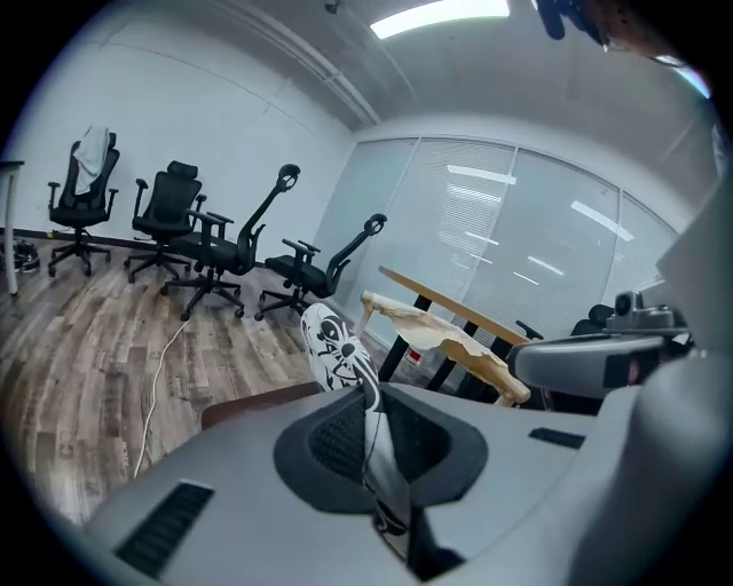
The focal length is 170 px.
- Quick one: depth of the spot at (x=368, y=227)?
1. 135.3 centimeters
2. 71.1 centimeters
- 1. 135.3 centimeters
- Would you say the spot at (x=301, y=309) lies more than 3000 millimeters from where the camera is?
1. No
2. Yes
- 1. No
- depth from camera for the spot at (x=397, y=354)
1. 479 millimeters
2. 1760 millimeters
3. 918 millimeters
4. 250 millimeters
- 3. 918 millimeters
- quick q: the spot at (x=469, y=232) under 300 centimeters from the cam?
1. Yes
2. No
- 1. Yes
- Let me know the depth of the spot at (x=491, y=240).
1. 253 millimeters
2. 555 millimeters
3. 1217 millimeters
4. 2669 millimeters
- 3. 1217 millimeters
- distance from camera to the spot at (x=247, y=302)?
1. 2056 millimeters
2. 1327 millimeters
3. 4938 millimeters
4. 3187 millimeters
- 2. 1327 millimeters
